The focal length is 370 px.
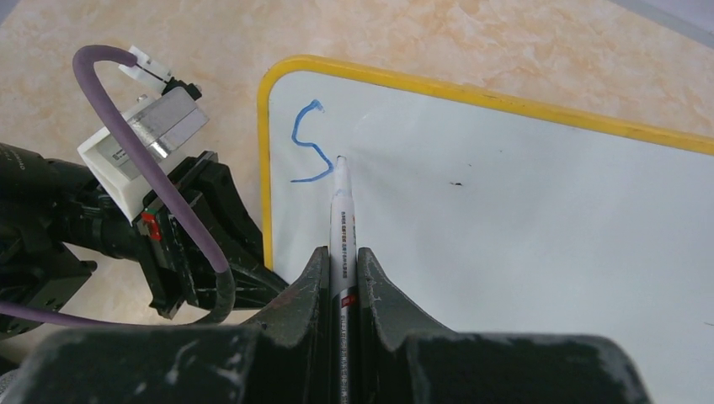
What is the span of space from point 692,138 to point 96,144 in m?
0.274

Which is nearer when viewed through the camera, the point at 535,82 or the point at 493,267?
the point at 493,267

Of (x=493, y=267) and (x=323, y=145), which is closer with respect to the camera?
(x=323, y=145)

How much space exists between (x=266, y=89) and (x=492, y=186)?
0.403ft

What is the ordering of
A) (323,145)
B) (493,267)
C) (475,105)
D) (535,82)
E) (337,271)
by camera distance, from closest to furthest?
(337,271)
(475,105)
(323,145)
(493,267)
(535,82)

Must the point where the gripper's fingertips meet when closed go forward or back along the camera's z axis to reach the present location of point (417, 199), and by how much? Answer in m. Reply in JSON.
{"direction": "forward", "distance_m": 0.051}

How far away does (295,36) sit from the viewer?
0.415 meters

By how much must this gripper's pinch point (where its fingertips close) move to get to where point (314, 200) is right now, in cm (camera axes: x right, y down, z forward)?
(-2.1, -2.3, 6.6)

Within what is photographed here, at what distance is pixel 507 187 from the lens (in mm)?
185

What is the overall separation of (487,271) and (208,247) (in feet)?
0.527

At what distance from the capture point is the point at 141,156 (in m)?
0.147

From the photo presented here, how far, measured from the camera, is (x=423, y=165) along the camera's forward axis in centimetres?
18.6

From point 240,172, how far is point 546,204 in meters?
0.304

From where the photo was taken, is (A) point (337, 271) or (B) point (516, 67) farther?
(B) point (516, 67)

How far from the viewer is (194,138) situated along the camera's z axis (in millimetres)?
397

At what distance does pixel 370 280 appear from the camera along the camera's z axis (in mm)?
99

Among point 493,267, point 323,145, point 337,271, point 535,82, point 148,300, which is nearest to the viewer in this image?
point 337,271

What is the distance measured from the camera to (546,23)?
0.405 metres

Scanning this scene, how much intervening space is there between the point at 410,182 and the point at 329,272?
98mm

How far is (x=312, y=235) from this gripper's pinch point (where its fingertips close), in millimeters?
88

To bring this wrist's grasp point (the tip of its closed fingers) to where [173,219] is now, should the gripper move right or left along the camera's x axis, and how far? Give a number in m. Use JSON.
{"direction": "left", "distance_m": 0.102}

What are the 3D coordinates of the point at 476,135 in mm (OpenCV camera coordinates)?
(56, -32, 170)

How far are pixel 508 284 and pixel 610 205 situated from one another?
7.5cm

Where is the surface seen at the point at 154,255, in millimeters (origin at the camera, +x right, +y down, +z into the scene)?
(-127, 32, 226)

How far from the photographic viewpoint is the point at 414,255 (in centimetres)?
22.7

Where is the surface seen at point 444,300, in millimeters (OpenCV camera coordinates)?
(59, 66, 248)

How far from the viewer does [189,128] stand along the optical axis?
0.625ft
